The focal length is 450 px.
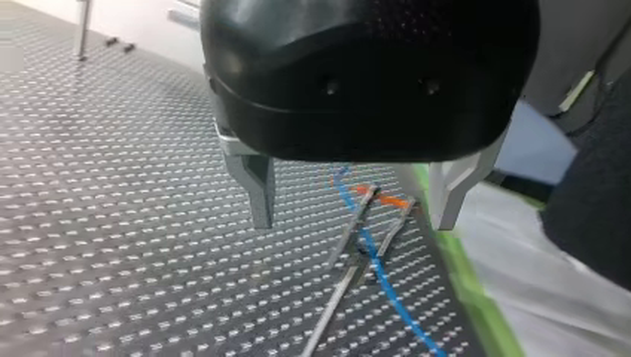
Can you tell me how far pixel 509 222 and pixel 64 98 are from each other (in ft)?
2.332

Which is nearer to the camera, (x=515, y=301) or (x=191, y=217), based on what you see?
(x=191, y=217)

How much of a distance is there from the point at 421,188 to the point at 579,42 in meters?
0.847

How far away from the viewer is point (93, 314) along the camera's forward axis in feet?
1.000

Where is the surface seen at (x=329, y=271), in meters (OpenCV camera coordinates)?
(0.009, 0.078, 0.448)

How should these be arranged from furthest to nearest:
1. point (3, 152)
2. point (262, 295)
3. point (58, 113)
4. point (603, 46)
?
point (603, 46) → point (58, 113) → point (3, 152) → point (262, 295)

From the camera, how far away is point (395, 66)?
0.085 m

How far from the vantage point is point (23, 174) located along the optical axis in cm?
39.9

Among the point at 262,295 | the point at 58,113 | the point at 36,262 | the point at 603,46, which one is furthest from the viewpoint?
the point at 603,46

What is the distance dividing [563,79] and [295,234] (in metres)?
1.146

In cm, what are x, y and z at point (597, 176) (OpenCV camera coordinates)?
(49.3, -2.9, 80.9)

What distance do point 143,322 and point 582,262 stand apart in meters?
0.774

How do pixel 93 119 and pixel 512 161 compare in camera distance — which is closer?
pixel 93 119

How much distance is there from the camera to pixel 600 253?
792 mm

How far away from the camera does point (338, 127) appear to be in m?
0.095

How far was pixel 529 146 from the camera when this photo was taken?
3.645ft

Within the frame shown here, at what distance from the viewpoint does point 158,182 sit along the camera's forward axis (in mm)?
473

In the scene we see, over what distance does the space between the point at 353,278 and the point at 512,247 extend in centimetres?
51.4

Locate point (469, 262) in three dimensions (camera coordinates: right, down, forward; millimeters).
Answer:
(193, 91, 587)

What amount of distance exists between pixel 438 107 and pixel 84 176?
0.420 meters

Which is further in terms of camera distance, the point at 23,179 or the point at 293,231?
the point at 293,231

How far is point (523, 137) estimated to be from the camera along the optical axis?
1151 millimetres

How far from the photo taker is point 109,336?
0.294 m
